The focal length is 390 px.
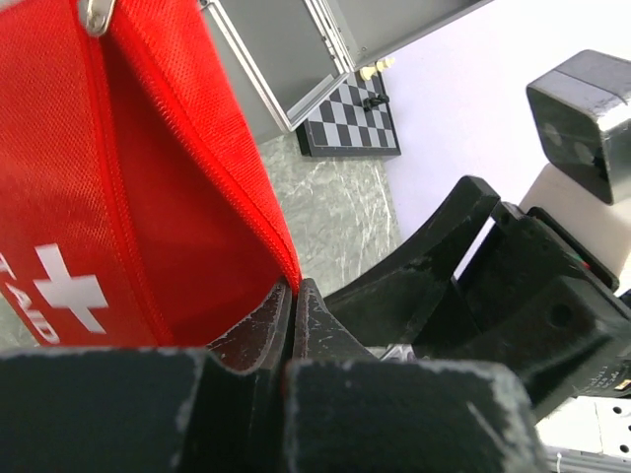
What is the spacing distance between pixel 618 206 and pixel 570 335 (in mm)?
56

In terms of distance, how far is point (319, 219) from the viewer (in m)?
0.549

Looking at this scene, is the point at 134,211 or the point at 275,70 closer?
the point at 134,211

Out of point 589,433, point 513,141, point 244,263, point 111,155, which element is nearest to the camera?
point 111,155

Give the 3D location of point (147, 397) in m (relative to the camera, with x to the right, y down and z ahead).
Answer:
(-0.014, 0.013, 0.032)

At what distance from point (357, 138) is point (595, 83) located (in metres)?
0.526

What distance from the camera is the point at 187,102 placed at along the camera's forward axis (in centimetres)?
11.0

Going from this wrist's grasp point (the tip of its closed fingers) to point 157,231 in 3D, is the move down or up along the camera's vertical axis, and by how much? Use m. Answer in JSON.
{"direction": "up", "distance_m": 0.021}

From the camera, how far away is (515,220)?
0.162 meters

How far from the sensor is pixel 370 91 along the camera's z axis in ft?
2.333

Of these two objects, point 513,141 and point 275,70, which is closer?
point 275,70

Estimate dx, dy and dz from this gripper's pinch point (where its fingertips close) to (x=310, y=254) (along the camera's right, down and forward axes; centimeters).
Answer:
(0.0, 0.3, 36.9)

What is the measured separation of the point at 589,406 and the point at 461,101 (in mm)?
513

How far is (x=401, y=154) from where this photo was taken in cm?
77.8

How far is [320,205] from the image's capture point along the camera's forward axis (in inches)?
21.92

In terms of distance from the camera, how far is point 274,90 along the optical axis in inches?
18.92

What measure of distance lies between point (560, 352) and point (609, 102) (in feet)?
0.256

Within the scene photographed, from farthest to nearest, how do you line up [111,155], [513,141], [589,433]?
[513,141] > [589,433] > [111,155]

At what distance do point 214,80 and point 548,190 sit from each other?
142 mm

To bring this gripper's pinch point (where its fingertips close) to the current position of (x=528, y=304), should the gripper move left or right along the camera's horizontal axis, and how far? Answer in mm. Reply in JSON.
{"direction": "right", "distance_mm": 79}

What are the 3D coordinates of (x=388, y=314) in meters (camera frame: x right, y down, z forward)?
(0.037, 0.038, 0.192)

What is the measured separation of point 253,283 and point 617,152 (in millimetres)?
134

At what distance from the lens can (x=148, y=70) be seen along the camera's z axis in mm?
104

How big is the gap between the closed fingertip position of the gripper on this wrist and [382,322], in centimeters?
6.6

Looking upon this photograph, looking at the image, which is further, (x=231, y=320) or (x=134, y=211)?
(x=231, y=320)

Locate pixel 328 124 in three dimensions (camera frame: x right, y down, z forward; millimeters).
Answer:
(22, -169, 572)

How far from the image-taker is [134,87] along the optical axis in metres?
0.118
